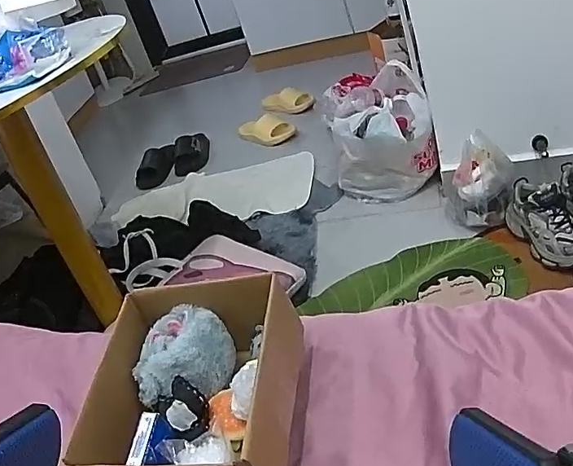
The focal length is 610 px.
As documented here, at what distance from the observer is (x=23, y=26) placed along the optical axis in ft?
2.851

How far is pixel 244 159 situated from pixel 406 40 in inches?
26.74

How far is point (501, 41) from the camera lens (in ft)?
4.253

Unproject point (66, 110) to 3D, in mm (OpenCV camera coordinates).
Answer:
(-1068, -609, 2810)

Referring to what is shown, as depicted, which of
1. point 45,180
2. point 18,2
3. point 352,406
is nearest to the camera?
point 352,406

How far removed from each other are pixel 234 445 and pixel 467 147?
1.035m

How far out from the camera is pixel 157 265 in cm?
145.3

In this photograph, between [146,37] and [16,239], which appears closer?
[16,239]

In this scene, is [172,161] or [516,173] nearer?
[516,173]

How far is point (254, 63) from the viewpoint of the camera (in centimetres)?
272.0

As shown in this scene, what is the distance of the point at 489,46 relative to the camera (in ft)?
4.299

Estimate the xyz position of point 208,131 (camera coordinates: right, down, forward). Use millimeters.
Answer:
(-296, -391, 2317)

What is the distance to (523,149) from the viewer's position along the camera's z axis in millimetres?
1447

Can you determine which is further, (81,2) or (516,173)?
(81,2)

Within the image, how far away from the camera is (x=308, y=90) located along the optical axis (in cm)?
232.9

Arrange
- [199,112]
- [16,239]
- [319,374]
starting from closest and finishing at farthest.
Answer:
[319,374], [16,239], [199,112]

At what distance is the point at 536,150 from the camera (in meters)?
1.412

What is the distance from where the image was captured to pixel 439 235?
142.3 centimetres

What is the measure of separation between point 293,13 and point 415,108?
1.249 meters

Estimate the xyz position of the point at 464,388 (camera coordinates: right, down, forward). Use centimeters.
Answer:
(15.1, 12.9, 48.8)

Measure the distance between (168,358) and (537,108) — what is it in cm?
118.2

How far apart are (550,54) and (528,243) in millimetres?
444

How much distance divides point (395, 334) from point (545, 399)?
0.540 ft
